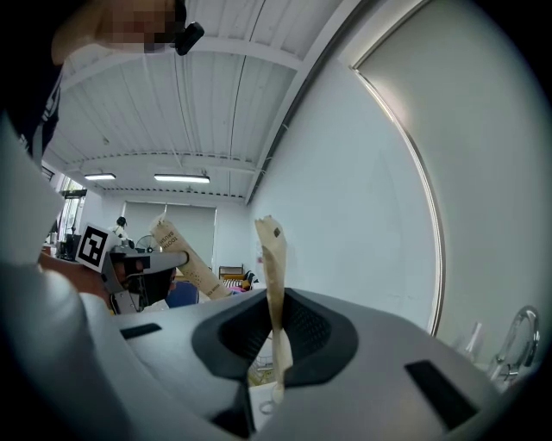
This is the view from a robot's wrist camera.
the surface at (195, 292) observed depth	111.6 centimeters
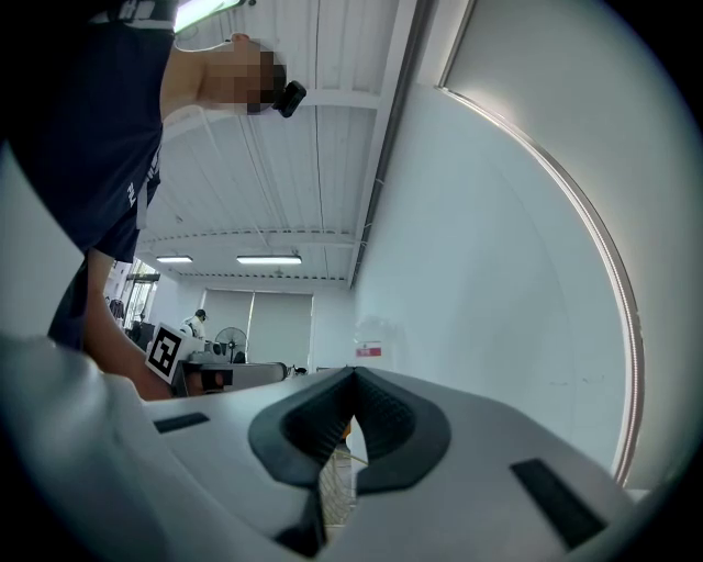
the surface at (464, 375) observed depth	44.2 centimeters
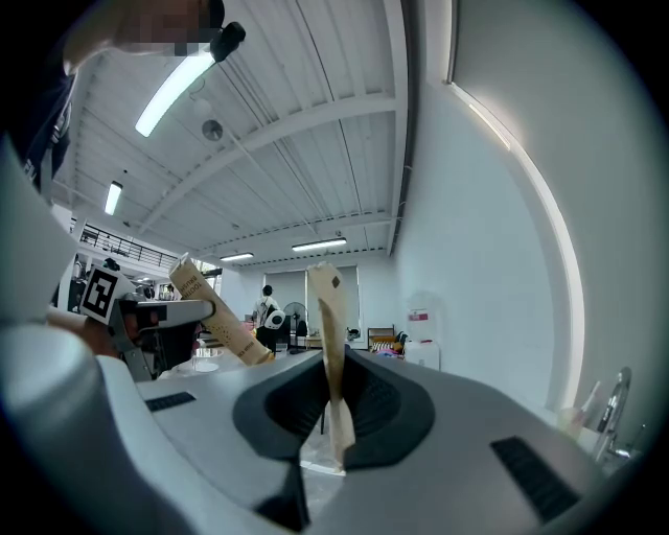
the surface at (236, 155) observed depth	132.5 centimeters
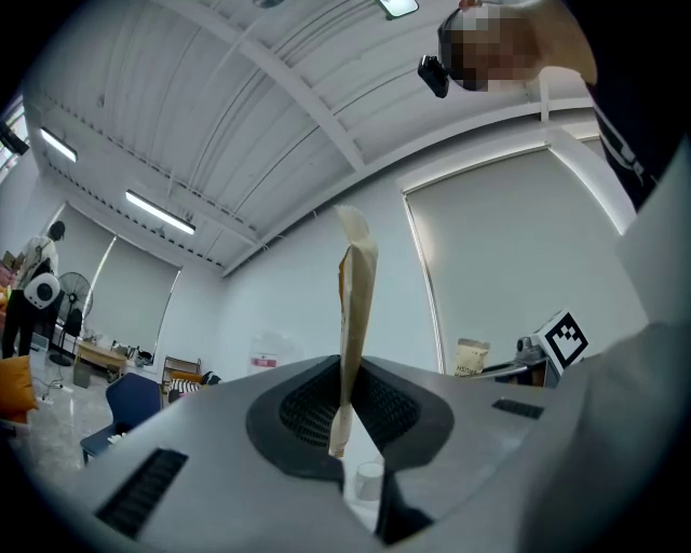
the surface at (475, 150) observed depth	98.7 centimeters
